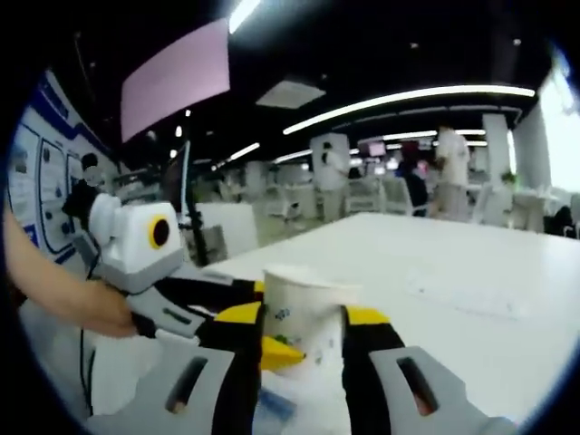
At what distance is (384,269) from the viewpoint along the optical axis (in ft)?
1.345

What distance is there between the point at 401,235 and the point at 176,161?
852mm

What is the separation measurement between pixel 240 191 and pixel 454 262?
5.136 m

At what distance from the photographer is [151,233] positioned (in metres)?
0.112

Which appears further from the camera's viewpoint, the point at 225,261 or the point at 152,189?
the point at 152,189

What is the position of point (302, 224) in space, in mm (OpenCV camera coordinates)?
(51, 60, 3893)

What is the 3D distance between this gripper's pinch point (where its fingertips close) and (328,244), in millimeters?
502

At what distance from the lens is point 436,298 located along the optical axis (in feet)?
0.862

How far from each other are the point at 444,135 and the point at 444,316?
2543mm

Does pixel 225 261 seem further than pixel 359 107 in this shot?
No

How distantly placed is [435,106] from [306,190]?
160.86 inches

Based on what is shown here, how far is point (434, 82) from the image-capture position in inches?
87.21

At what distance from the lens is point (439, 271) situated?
0.342 m

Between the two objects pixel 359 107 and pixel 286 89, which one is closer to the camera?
pixel 286 89

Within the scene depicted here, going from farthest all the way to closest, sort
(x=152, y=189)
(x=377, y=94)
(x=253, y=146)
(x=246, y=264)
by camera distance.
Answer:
(x=253, y=146), (x=152, y=189), (x=377, y=94), (x=246, y=264)

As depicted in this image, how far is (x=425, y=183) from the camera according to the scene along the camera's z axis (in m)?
1.880

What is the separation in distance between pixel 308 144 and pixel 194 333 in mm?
5375

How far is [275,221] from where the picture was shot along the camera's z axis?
11.119ft

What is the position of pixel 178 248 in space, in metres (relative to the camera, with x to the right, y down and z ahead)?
(-0.107, 0.024, 0.146)

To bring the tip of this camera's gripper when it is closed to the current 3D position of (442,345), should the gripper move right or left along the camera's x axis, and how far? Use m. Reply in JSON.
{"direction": "right", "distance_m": 0.183}

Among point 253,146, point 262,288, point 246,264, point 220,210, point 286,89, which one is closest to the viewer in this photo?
point 262,288

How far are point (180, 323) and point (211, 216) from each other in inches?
79.20

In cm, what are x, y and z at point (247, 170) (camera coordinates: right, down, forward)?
(-141.8, -138.3, 500.5)

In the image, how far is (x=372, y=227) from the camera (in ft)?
2.410

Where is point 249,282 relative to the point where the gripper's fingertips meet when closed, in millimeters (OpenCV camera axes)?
(-59, 3, 45)

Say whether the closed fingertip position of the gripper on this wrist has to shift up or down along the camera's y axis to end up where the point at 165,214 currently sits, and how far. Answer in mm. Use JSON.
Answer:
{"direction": "up", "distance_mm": 61}

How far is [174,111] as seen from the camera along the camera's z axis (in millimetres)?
456
